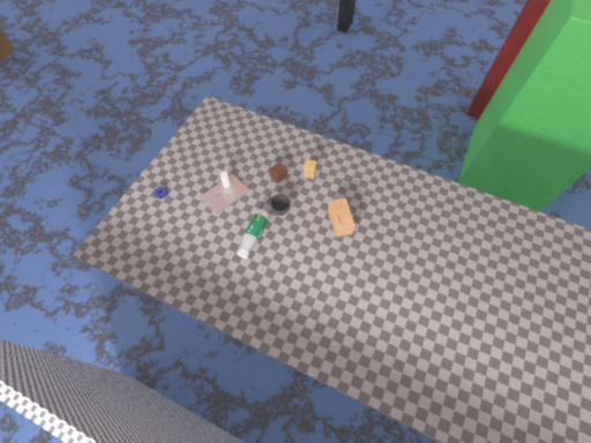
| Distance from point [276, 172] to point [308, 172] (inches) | 4 |
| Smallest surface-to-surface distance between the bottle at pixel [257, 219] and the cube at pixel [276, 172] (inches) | 5 |
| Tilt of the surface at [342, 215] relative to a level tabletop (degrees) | 1 |
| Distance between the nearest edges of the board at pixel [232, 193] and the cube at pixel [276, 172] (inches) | 3 |
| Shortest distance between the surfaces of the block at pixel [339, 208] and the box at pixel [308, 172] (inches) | 5 |
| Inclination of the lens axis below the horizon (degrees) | 61 |
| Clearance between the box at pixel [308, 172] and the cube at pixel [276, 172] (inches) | 2 |
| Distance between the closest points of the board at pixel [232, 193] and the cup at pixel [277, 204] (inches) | 4 |
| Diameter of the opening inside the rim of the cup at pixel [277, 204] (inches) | 2 |
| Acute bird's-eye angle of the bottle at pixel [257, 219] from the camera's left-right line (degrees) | 69 |
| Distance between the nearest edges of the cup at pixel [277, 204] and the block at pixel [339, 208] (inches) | 4 |
